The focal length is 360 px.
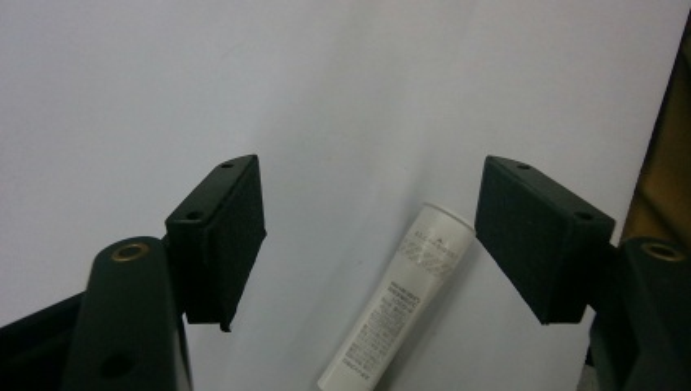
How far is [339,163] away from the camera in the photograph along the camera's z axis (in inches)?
7.02

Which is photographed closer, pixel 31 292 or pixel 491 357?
pixel 491 357

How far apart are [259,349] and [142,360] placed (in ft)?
0.432

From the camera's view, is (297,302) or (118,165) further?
(118,165)

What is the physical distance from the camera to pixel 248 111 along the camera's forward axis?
19.2 cm

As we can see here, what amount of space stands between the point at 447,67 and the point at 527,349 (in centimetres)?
13.6

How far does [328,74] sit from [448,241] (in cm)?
10.7

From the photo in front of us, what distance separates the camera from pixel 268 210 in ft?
0.593

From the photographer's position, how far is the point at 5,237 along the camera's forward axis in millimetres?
205

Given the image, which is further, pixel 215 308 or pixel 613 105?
pixel 613 105

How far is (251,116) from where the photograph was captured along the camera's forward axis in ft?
0.628

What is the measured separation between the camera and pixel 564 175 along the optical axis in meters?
0.160

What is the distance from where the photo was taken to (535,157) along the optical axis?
163 mm

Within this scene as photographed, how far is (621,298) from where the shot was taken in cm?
6.5

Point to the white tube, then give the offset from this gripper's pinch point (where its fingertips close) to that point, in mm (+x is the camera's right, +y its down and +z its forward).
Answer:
(400, 303), offset (12, 41, 30)

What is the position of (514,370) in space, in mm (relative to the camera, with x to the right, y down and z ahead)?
(72, 75, 150)

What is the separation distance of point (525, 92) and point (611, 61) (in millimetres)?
41

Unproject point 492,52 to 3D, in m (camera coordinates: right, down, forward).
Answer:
(0.073, -0.071, 0.175)
